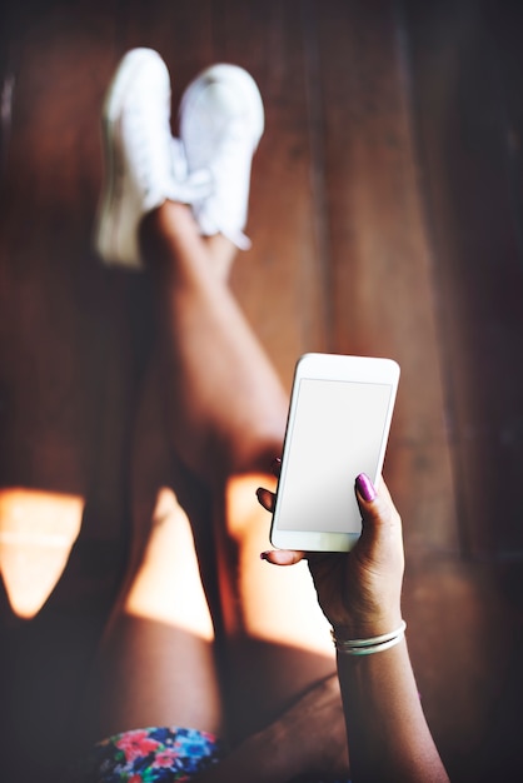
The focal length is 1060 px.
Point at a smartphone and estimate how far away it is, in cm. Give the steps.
Position in the image: (330, 449)
Edge pixels: (305, 549), (355, 357)
Apparent size = sqrt((355 - 305)**2 + (549 - 357)**2) = 198 px
Actual size ~ 14.3 cm
Depth = focal length * actual size / apparent size = 1060 * 14.3 / 198 = 76.6 cm
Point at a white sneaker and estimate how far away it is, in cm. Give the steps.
Position in the image: (138, 156)
Edge pixels: (130, 267), (148, 49)
Apparent size = sqrt((148 - 130)**2 + (267 - 49)**2) = 219 px
Actual size ~ 20.4 cm
Depth = focal length * actual size / apparent size = 1060 * 20.4 / 219 = 98.7 cm
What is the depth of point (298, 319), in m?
0.974
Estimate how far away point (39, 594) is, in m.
0.827
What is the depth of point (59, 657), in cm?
81.0
